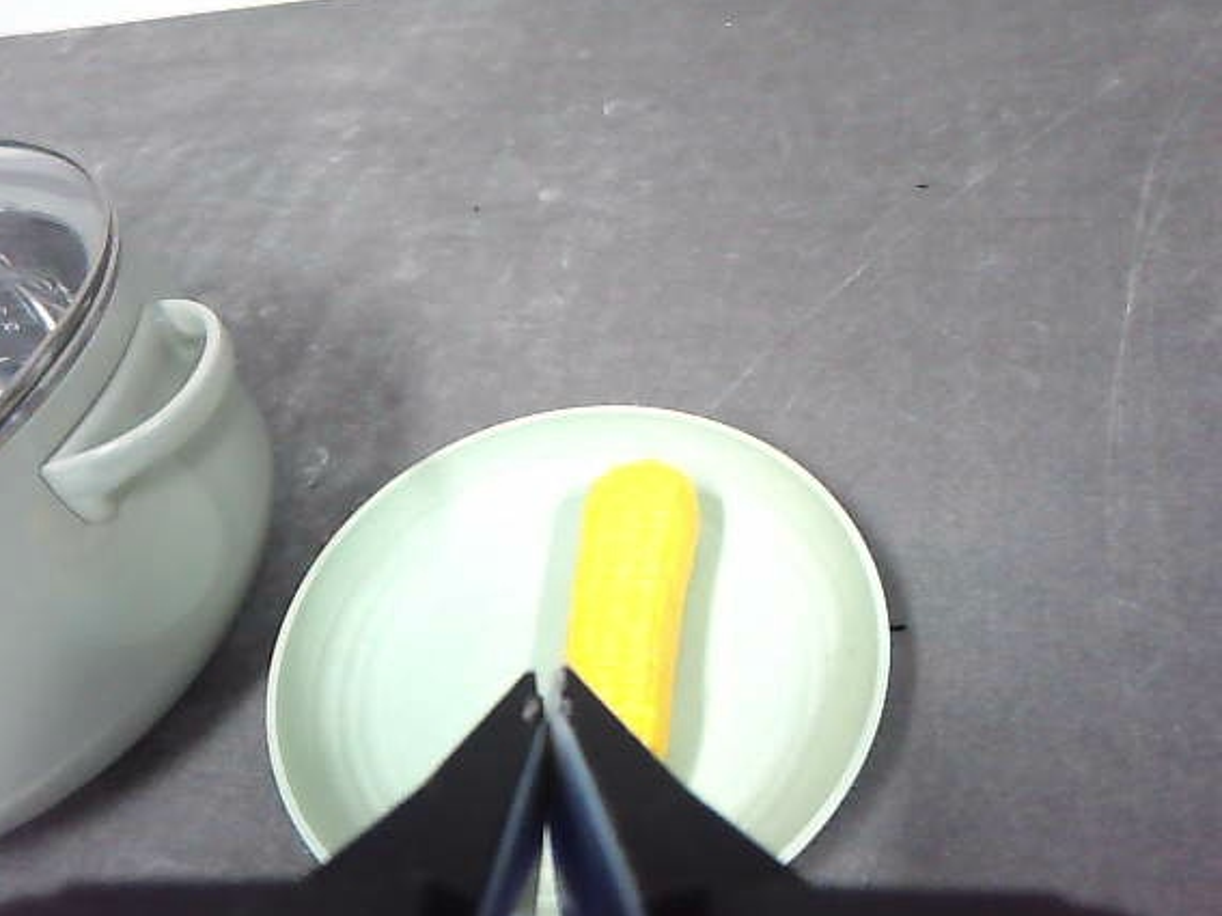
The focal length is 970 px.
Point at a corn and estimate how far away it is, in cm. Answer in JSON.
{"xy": [641, 526], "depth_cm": 31.5}
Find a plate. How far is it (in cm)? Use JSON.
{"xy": [434, 598], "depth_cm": 35.9}
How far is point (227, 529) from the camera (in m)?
0.33
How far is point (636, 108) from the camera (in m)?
0.56
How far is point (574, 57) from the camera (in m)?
0.61
